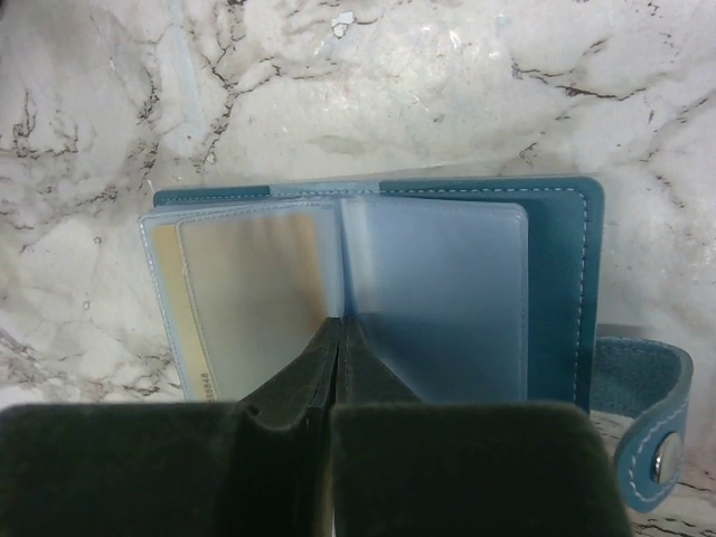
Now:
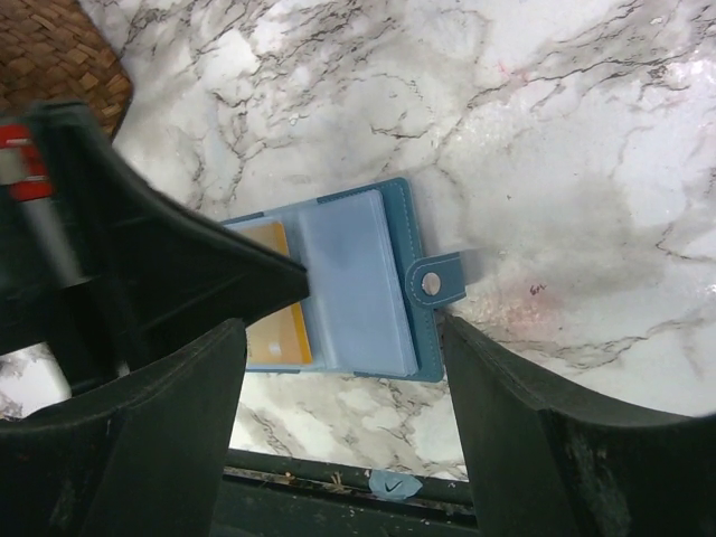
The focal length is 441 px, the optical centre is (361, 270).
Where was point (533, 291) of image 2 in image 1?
out of view
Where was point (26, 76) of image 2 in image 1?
out of view
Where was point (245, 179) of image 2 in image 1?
[235, 129]
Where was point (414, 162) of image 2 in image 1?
[596, 151]
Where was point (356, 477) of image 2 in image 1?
out of view
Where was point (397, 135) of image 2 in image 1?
[571, 89]
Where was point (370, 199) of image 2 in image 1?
[507, 222]
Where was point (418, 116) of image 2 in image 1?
[635, 53]
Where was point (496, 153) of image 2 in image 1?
out of view
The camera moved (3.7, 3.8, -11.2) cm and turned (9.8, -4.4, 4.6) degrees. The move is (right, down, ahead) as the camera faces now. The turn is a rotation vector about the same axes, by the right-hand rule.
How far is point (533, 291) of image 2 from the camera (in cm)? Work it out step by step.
In image 1: out of view, so can't triangulate
Depth ~ 20.3 cm
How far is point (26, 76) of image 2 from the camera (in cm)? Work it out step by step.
In image 1: out of view, so can't triangulate
Depth ~ 24.6 cm
